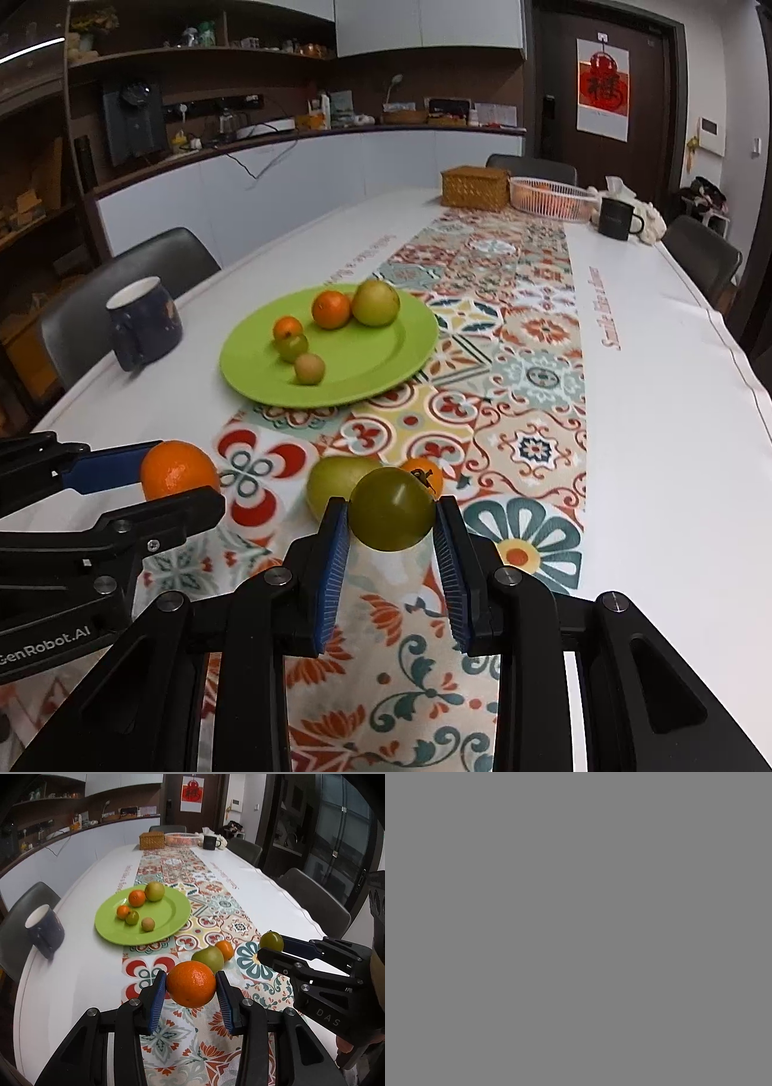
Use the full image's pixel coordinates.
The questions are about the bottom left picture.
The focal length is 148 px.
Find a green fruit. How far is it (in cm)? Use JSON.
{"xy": [209, 958], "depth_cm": 20.3}
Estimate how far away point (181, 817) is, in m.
1.734
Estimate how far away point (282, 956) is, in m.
0.115
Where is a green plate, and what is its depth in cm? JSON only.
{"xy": [165, 915], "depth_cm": 31.6}
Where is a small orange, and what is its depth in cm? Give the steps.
Location: (225, 950)
Edge pixels: (221, 940), (231, 958)
Size in pixels = √((231 - 221)² + (958 - 940)²) = 21 px
Real size ≈ 3.4 cm
Distance = focal length · real size / size in pixels = 148 · 3.4 / 21 = 24.0 cm
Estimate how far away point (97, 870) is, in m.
0.532
